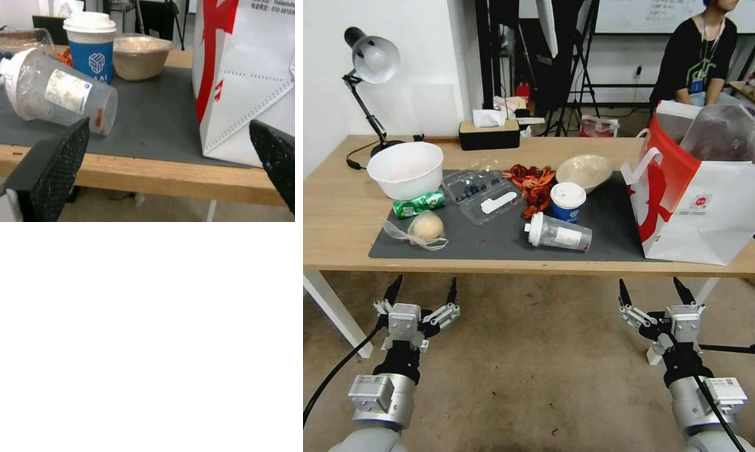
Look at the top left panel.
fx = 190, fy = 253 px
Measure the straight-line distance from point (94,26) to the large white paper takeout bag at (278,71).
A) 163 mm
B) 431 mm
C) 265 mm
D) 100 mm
C) 265 mm
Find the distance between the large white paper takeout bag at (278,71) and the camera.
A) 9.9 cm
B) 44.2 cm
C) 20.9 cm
C) 20.9 cm
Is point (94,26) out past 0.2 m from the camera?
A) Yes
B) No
A) Yes
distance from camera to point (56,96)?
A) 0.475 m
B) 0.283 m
B) 0.283 m
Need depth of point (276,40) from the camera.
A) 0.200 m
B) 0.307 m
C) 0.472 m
A) 0.200 m
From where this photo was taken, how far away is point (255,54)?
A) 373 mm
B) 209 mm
B) 209 mm
